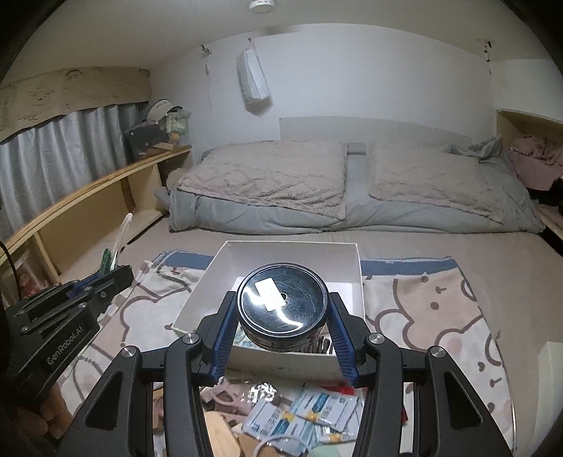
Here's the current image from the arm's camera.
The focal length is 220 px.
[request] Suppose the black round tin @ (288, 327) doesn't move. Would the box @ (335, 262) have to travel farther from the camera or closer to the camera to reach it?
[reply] Closer.
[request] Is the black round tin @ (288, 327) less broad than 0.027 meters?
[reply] No.
